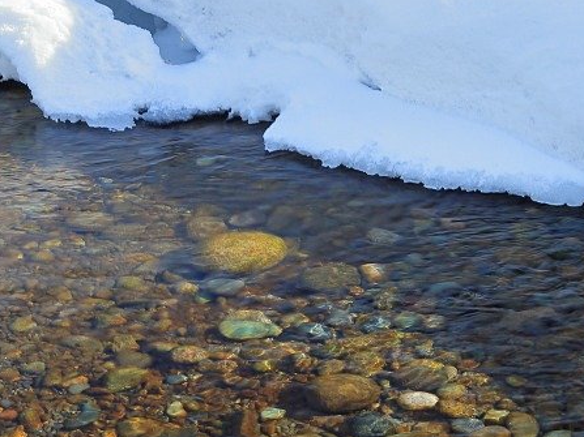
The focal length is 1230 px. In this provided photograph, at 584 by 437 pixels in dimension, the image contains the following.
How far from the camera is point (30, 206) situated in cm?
456

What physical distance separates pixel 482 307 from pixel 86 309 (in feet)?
3.96

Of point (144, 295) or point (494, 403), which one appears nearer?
point (494, 403)

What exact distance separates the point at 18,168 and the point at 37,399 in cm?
175

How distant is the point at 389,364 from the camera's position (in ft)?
11.1

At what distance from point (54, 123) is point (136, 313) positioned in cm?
185

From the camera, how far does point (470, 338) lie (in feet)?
11.4

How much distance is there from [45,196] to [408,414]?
200 cm

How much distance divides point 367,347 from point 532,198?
110 cm

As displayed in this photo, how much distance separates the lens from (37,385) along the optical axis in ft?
11.3

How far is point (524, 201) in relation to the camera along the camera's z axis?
4.28 meters

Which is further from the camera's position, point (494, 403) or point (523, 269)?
point (523, 269)

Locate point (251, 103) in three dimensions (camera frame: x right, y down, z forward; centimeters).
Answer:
(-17, -48, 520)

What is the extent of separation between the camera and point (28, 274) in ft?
13.3

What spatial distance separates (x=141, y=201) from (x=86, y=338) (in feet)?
3.23

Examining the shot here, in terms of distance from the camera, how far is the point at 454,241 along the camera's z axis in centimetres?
404

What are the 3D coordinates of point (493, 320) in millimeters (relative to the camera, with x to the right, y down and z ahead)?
(588, 298, 3552)

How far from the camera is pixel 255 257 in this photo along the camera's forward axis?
4056 millimetres

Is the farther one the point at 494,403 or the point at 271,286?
the point at 271,286

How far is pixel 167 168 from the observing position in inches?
190

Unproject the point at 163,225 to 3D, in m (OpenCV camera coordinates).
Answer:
(-0.44, 0.02, 4.34)
